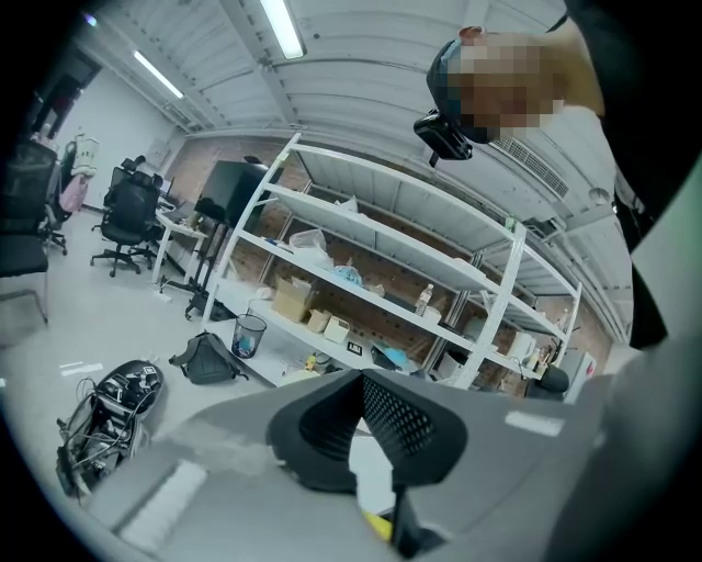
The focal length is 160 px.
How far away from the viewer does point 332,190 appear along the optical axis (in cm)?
161.1

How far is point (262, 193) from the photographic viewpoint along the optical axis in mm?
1189

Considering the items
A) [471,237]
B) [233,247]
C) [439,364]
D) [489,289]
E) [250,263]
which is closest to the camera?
[489,289]

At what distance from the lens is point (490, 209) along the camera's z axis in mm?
1408

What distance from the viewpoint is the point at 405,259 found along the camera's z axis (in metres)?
1.41

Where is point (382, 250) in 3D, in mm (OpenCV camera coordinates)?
(258, -310, 1505)

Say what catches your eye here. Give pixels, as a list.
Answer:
- brick wall [210, 163]
- ribbed ceiling [362, 66]

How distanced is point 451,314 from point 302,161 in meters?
2.01

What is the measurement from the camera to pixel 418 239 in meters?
1.54

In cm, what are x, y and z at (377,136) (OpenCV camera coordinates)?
(28.8, -182.9, 163.3)

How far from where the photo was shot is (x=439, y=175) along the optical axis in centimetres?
142.3

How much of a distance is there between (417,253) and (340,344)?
2.720ft

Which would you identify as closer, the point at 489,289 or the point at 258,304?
the point at 489,289

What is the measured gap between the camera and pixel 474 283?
1.00 metres

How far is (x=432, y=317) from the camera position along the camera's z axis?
95.4 cm

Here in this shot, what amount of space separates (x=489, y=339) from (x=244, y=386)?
5.661ft

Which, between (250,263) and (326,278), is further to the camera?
(250,263)

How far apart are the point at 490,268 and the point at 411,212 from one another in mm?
1018
